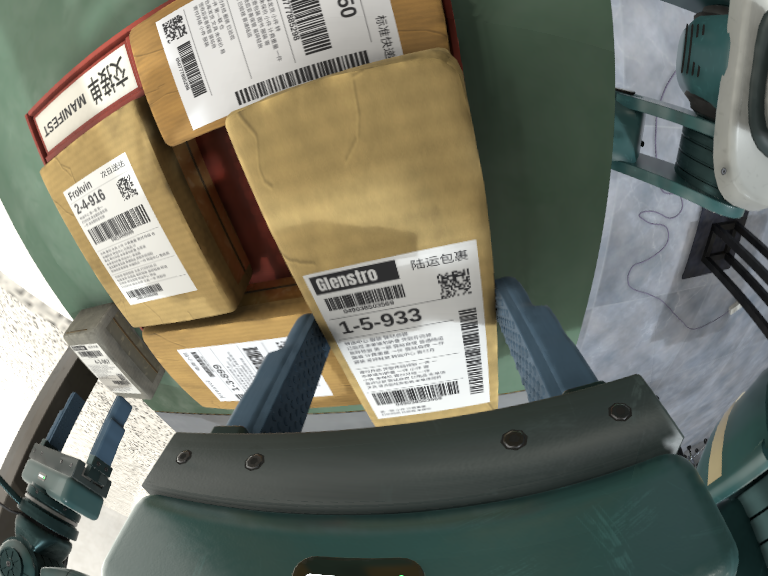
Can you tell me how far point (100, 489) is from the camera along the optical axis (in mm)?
209

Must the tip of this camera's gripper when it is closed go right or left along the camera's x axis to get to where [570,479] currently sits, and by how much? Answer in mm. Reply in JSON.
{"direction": "right", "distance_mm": 18}

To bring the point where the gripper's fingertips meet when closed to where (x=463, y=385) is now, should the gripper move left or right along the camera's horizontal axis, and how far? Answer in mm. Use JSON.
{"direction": "right", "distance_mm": 31}

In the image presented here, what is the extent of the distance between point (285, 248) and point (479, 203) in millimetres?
69

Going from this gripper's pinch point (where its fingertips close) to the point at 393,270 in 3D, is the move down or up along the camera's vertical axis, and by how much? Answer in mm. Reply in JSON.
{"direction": "up", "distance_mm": 19}

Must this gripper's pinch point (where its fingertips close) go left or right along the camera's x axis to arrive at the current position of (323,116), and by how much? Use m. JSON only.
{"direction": "left", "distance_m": 0.028}

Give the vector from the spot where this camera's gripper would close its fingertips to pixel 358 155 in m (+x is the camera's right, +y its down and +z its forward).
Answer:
(-0.018, -0.052, -0.052)

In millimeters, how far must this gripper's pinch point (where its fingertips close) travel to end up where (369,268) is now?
36

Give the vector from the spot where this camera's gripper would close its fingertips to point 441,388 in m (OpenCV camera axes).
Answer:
(0.019, 0.040, 0.021)

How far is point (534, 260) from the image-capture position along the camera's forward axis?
0.267 metres

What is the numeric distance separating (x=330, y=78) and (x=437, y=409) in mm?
169

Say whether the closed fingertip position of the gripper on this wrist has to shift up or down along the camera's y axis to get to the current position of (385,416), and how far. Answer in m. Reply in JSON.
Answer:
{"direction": "down", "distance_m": 0.062}

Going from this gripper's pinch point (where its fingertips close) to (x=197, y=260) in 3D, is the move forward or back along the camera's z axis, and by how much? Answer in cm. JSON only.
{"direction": "forward", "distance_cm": 4.8}

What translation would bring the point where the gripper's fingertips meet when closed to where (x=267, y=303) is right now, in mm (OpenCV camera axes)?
(-96, -1, 94)

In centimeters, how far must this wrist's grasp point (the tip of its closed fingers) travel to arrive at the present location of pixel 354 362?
3.4

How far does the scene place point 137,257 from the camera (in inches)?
7.79

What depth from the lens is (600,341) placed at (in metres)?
1.476

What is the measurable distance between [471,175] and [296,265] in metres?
0.070

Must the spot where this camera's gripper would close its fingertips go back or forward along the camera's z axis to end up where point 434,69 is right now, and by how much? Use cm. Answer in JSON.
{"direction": "back", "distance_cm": 6.8}

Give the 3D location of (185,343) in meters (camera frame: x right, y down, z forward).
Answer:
(-0.163, 0.046, 0.251)
